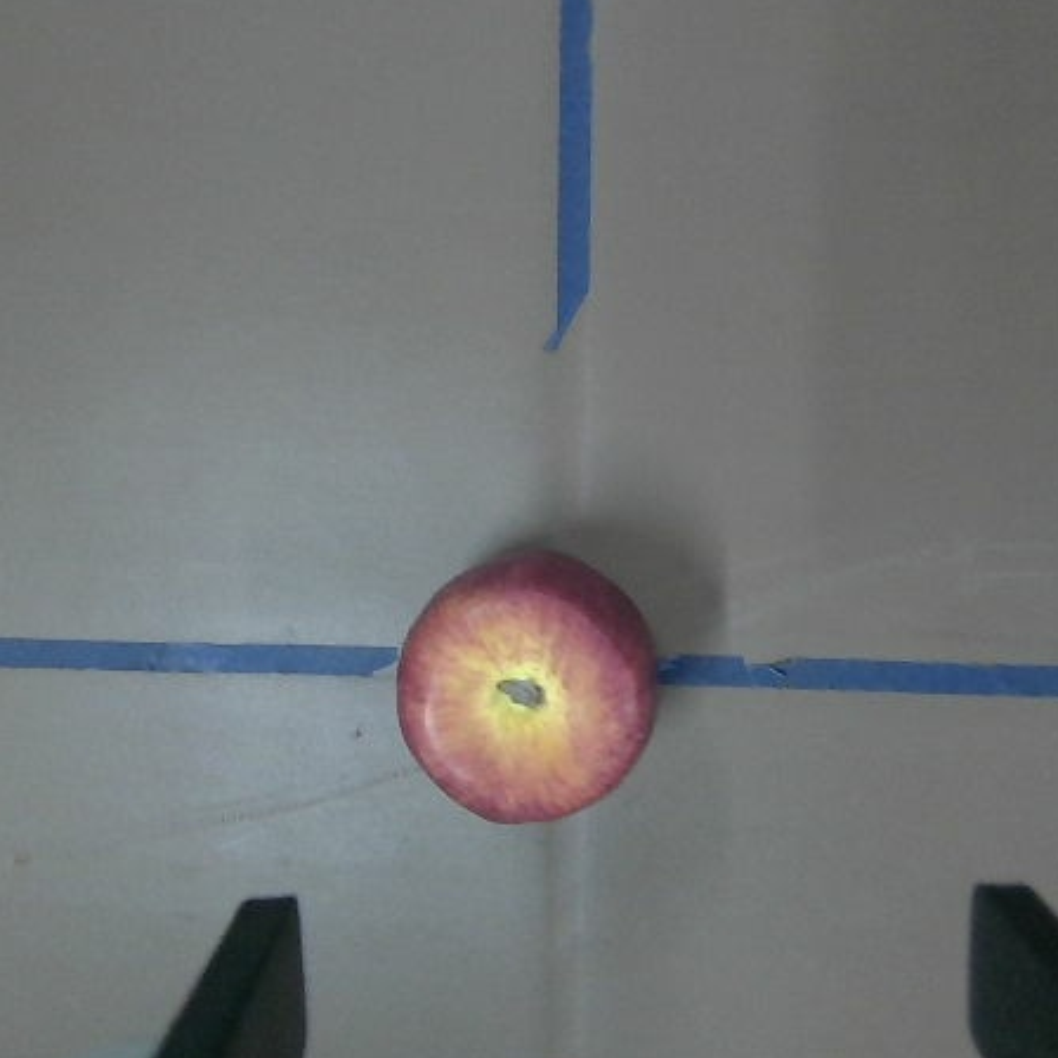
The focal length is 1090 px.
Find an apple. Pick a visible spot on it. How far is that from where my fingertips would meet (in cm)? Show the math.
Where the fingertips would meet: pixel (631, 922), depth ≈ 16.0 cm
Apple: pixel (525, 671), depth ≈ 28.7 cm
Forward = object depth - fingertip depth = 28.7 - 16.0 = 12.7 cm
Right of the fingertips ≈ -1.9 cm
Down from the fingertips ≈ -1.8 cm
Straight-line distance = √(forward² + right² + down²) = √(12.7² + (-1.9)² + (-1.8)²) = 13.0 cm
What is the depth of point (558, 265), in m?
0.33
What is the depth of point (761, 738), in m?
0.34
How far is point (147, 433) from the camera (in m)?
0.35
